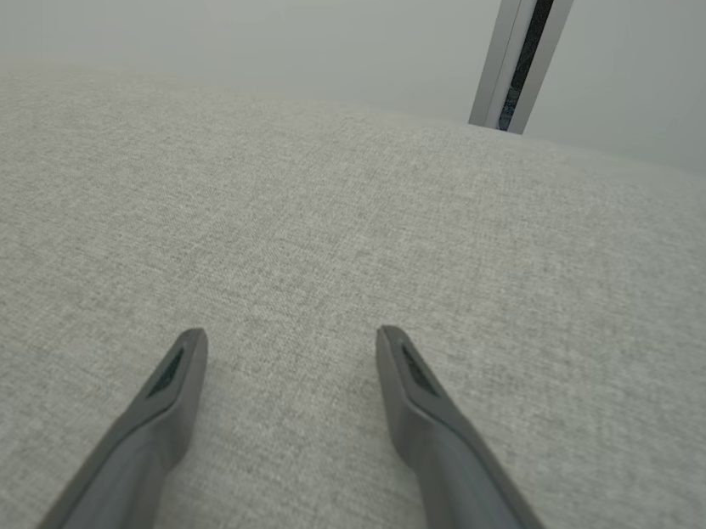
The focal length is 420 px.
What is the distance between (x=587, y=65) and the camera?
0.495 meters

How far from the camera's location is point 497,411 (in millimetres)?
104

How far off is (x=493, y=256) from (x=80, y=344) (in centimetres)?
13.3

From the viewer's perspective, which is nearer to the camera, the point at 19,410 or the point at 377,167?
the point at 19,410

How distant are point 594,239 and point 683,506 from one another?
0.326 ft

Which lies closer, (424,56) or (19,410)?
(19,410)

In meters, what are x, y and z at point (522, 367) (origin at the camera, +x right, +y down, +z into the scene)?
(0.044, 0.027, 0.116)

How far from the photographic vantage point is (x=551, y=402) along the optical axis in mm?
109

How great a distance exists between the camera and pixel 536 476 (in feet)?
0.306

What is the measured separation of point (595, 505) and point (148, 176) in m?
0.182

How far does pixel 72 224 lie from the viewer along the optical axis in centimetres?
14.1

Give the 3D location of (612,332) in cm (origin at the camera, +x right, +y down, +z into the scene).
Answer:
(7.4, 2.0, 13.1)

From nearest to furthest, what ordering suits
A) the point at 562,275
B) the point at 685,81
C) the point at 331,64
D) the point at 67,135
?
the point at 562,275 < the point at 67,135 < the point at 685,81 < the point at 331,64

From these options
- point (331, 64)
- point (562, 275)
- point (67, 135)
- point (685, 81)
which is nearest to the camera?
point (562, 275)

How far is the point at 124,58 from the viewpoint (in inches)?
24.67

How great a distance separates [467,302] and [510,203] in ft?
0.228

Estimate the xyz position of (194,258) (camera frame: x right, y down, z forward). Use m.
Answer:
(-0.052, -0.002, 0.133)

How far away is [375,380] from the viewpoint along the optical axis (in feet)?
0.347

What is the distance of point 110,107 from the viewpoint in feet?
0.779

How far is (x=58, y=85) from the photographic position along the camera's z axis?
0.879 ft

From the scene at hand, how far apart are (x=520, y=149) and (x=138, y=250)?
0.628ft

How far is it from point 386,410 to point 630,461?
2.24 inches

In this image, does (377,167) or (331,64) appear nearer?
(377,167)
